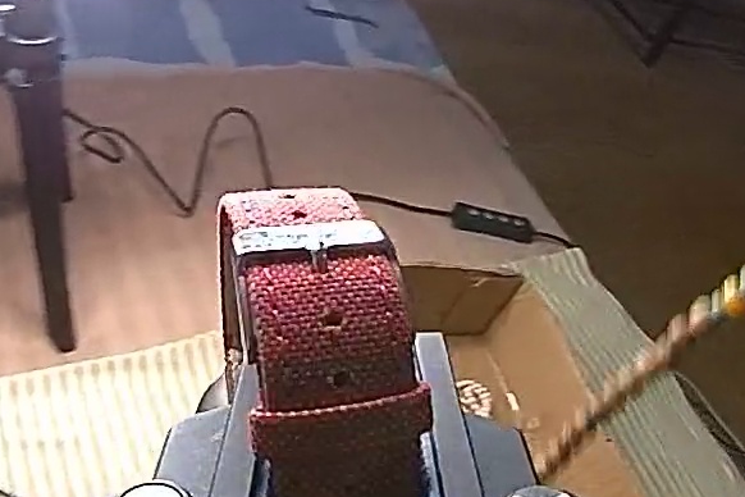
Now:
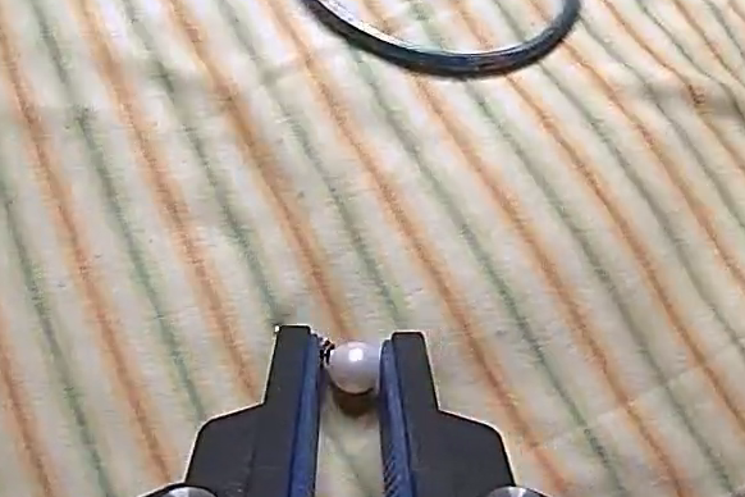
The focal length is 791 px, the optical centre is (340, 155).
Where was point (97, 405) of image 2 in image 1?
out of view
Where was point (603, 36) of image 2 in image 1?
out of view
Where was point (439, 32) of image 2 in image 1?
out of view
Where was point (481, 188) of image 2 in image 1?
out of view
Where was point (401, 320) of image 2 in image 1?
out of view
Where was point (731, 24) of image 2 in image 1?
out of view
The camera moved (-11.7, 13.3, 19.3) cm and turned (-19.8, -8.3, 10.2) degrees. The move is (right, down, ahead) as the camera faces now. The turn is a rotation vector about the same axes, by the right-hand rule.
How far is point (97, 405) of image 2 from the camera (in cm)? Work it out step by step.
Match in image 1: out of view, so can't triangulate
Depth by eye ≈ 11.5 cm
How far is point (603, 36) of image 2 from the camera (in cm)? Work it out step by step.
Match in image 1: out of view, so can't triangulate
Depth by eye ≈ 16.9 cm
